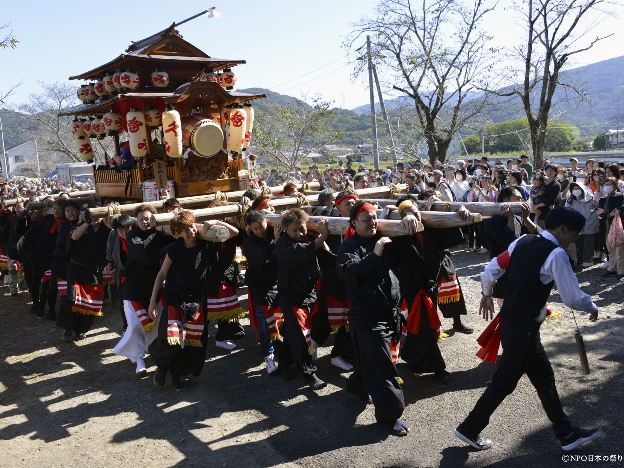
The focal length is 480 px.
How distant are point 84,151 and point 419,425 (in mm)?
8601

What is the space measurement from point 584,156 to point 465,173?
1946cm

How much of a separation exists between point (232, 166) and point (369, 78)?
31.8ft

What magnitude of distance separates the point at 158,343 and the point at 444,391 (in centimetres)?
285

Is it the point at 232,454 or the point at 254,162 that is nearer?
the point at 232,454

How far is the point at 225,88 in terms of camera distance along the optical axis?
8.54 meters

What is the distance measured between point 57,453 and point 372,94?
1548 cm

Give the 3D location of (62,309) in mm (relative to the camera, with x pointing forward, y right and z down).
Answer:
(6577, -3429, 1033)

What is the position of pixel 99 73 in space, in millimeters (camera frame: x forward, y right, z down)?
(8349, -3704, -2802)

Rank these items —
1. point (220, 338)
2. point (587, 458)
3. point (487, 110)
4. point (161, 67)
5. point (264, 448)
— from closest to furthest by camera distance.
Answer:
1. point (587, 458)
2. point (264, 448)
3. point (220, 338)
4. point (161, 67)
5. point (487, 110)

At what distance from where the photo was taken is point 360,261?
3.50 m

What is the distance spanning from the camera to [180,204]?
21.1 feet

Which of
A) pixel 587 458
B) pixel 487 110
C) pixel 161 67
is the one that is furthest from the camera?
pixel 487 110

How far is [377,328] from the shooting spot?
370cm

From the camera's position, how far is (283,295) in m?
4.67

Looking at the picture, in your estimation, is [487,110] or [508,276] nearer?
[508,276]

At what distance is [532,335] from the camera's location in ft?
10.6

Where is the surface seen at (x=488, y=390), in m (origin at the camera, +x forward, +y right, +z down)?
(3.35, 1.25, 1.10)

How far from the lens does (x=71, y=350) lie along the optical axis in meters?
6.37

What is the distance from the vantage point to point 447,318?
18.8 feet

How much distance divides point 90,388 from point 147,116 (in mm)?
4512

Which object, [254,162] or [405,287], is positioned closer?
[405,287]

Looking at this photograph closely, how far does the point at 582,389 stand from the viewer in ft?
13.7
